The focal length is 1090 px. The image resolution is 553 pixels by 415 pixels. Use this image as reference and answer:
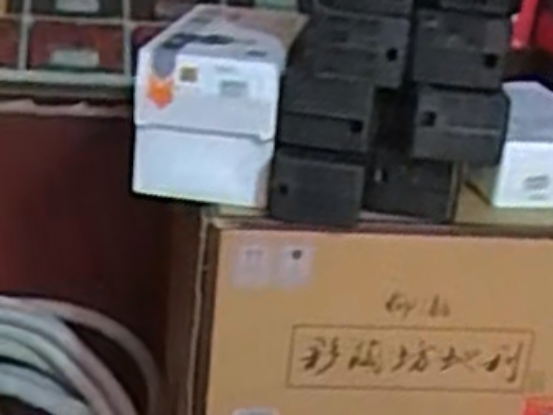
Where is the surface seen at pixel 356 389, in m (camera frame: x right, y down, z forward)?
(0.072, 0.164, 0.987)

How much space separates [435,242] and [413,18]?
0.19 metres

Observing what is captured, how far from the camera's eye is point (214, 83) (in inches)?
35.28

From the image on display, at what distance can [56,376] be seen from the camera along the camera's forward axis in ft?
4.26

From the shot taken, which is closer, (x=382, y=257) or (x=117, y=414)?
(x=382, y=257)

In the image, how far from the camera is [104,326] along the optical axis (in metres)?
1.34

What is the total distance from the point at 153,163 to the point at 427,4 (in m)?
0.26

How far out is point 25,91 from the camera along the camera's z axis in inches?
49.51

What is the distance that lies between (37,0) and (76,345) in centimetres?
48.8

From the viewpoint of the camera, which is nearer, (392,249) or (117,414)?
(392,249)

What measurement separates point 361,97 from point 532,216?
7.54 inches

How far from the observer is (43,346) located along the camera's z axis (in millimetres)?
1305

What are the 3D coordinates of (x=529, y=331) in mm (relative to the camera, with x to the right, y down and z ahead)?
(224, 111, 985)

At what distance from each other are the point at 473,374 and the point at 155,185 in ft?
1.10

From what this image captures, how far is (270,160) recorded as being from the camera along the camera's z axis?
92.6 cm

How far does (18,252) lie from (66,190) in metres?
0.13

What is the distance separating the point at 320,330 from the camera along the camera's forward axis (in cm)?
96.1

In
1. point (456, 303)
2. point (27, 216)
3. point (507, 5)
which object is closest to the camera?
point (507, 5)

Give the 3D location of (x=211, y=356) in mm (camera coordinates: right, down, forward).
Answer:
(-58, 132, 963)

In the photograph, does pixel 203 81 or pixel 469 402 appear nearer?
pixel 203 81

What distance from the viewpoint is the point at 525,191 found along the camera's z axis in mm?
1010

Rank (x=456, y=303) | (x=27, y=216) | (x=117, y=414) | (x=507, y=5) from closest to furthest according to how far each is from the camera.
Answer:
1. (x=507, y=5)
2. (x=456, y=303)
3. (x=27, y=216)
4. (x=117, y=414)

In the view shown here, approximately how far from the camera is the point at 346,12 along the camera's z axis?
86.3 cm
